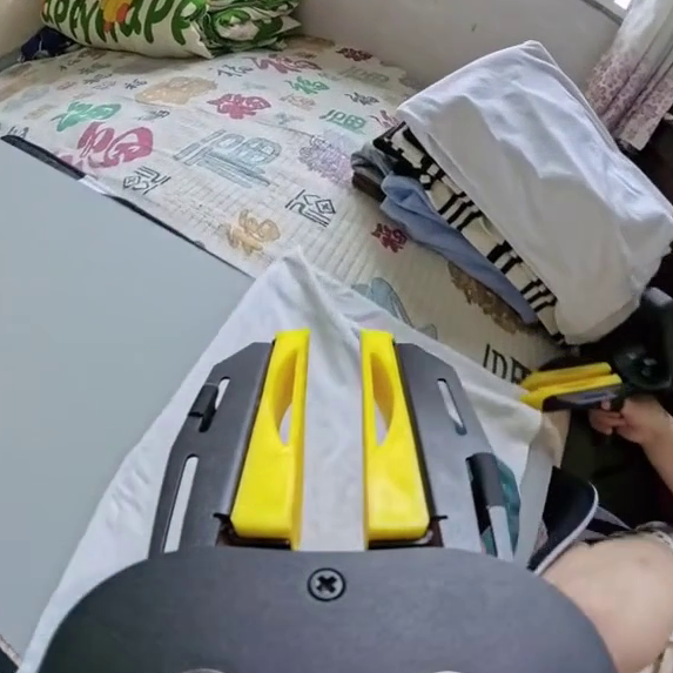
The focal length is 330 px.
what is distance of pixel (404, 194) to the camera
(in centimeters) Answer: 61.6 cm
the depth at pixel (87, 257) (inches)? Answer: 18.2 in
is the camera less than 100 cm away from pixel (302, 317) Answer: Yes
